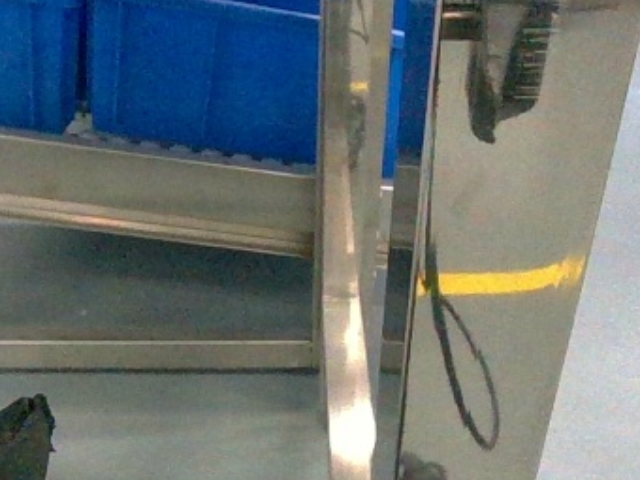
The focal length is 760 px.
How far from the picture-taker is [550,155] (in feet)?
0.518

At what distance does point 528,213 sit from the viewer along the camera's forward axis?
164mm

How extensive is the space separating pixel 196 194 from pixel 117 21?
202mm

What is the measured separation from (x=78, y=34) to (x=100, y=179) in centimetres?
15.8

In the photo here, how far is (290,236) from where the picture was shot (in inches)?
34.37

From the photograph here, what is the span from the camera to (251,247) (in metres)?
0.879

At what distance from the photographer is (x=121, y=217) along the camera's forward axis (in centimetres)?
84.9

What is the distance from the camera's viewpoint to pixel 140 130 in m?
0.848

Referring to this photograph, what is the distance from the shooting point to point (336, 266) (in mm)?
737

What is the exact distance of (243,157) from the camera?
86.4 cm

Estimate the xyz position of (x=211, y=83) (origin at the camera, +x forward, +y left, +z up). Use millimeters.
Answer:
(823, 119, 171)

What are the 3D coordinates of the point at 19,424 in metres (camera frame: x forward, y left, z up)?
(0.092, 0.038, -0.023)

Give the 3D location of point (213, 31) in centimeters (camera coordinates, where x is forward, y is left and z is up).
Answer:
(78.8, 11.2, 21.9)

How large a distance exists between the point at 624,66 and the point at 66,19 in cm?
73.2

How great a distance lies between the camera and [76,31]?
2.607 ft
